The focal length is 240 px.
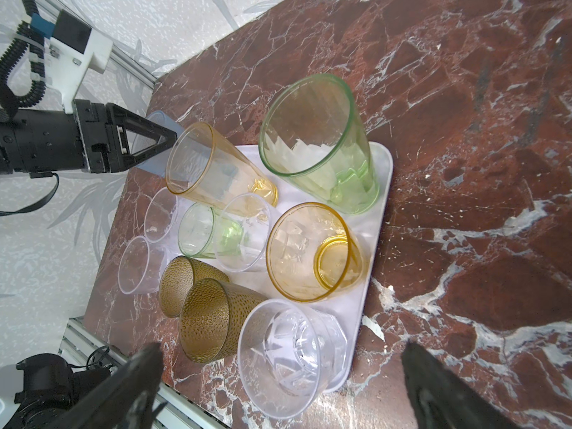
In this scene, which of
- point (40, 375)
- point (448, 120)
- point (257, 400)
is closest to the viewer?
point (257, 400)

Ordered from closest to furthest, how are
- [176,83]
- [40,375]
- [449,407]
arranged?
[449,407], [40,375], [176,83]

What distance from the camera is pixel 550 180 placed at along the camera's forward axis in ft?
0.700

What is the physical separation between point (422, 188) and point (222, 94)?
451 millimetres

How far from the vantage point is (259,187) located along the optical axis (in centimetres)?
33.0

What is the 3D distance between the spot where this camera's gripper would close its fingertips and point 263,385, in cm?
15.9

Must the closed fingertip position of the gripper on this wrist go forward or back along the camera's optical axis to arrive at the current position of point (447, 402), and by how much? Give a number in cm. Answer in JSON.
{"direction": "back", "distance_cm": 2.4}

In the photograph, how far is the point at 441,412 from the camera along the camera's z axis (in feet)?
0.246

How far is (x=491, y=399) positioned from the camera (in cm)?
19.6

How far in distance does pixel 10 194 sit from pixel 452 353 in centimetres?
89.4

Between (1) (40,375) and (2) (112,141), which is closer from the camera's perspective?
(2) (112,141)

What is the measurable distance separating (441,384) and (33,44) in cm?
38.0

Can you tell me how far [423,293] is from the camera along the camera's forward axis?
23.9 cm

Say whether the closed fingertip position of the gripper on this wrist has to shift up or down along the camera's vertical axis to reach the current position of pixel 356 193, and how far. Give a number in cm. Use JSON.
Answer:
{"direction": "up", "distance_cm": 7.0}

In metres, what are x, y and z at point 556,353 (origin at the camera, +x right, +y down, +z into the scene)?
(0.202, 0.097, 0.185)

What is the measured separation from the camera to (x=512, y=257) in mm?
212

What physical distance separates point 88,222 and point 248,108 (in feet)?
1.920

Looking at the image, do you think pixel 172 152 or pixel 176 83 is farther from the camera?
pixel 176 83

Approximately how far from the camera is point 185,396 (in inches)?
14.20

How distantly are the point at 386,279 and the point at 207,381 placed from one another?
0.288 meters

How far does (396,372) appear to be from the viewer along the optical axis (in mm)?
232

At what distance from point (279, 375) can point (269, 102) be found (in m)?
0.396

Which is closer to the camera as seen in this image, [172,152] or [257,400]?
[257,400]

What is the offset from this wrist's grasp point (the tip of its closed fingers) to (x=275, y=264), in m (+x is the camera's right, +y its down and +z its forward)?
(-0.009, -0.006, 0.140)

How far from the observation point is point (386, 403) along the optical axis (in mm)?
229

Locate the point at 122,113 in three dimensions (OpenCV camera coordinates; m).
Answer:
(-0.178, -0.102, 0.258)

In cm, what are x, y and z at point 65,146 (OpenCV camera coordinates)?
(-22.2, -6.4, 23.7)
